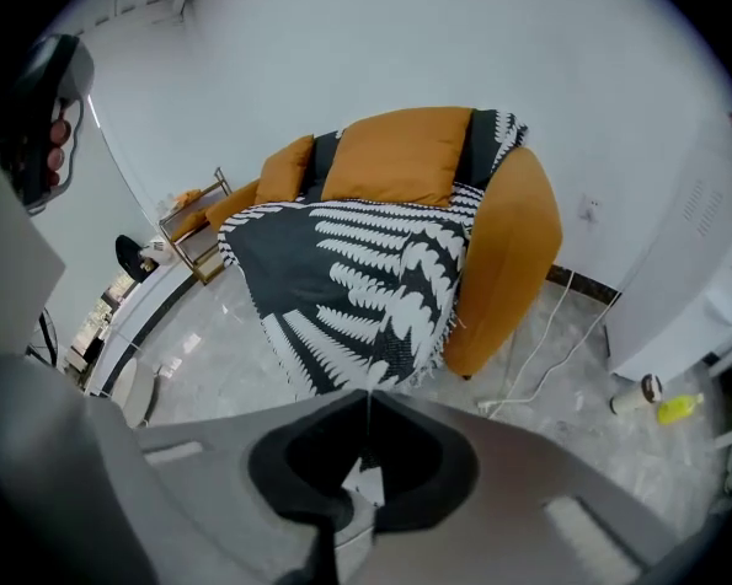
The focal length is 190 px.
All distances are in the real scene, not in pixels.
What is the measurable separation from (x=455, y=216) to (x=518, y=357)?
1.675 feet

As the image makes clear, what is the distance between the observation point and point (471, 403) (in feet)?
1.456

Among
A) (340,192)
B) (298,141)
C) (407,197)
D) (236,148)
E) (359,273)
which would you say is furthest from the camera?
(236,148)

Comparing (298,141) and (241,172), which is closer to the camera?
(298,141)

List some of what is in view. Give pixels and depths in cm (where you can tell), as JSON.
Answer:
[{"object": "orange cushion", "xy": [401, 156], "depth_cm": 46.5}, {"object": "white cable", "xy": [548, 371]}, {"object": "orange sofa", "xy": [524, 248]}, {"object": "yellow bottle", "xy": [678, 411]}]

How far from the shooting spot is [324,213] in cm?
62.0

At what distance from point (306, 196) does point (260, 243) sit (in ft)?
1.178

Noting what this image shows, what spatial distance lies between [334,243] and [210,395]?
871 millimetres

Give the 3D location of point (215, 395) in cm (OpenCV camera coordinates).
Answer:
(-67.3, 45.1, 63.2)

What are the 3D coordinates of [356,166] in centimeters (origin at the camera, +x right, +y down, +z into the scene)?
(-3.5, -42.6, 56.1)

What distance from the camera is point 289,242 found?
22.47 inches

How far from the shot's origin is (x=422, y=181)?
442 millimetres

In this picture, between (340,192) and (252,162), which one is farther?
(252,162)

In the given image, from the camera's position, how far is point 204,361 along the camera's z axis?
77.7 centimetres

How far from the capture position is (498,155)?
44.0 cm

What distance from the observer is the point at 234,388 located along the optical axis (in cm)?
64.2

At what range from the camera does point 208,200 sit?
1247 mm

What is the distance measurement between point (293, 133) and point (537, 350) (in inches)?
64.00
